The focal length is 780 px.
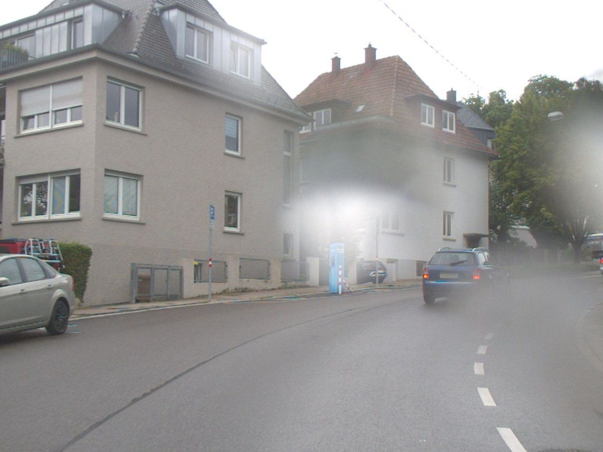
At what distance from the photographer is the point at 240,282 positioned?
30103mm

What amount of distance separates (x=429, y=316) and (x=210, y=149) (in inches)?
613

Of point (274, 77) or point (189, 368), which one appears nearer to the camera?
point (189, 368)

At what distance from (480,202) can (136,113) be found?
76.3ft

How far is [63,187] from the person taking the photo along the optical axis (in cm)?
2681

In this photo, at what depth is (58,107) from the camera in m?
27.0

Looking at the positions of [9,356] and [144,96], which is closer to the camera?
[9,356]

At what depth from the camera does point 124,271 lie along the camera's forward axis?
26329mm

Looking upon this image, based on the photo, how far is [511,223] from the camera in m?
53.9

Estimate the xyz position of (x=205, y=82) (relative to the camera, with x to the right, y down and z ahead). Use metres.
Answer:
(-3.66, -5.21, 29.65)

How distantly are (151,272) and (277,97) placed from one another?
34.0ft

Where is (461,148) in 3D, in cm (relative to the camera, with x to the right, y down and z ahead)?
(931, -429, 4570)

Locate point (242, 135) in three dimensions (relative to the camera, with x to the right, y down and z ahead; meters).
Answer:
(-2.44, -3.58, 32.32)

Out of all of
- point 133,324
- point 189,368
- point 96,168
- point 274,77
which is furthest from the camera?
point 274,77

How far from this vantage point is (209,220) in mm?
30207

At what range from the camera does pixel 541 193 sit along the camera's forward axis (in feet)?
159

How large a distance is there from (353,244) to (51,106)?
15337mm

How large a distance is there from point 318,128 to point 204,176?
15.2m

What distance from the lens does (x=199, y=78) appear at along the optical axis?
96.9ft

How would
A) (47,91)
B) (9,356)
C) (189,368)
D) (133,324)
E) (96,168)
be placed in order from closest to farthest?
(189,368) → (9,356) → (133,324) → (96,168) → (47,91)

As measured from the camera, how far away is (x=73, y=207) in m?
30.4

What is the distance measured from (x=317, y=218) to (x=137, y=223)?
1182cm

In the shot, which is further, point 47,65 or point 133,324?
point 47,65
